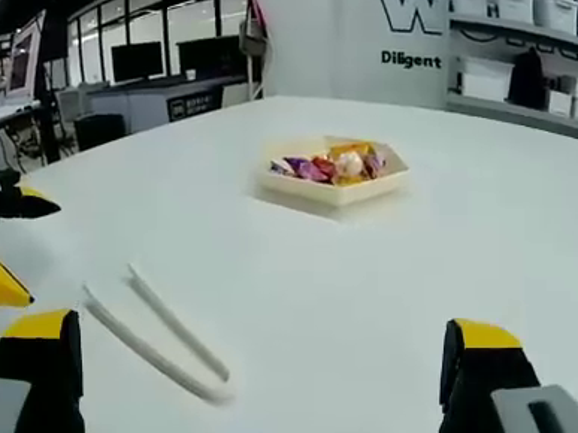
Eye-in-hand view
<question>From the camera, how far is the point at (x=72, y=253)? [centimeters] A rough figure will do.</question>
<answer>27 cm</answer>
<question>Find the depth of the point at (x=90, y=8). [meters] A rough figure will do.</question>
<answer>3.77 m</answer>
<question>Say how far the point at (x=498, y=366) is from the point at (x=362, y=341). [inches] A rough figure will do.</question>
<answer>5 in</answer>
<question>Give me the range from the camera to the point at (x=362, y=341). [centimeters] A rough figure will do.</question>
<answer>20 cm</answer>
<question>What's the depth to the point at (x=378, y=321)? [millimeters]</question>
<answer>212 mm</answer>
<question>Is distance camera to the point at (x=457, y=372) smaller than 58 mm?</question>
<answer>no</answer>
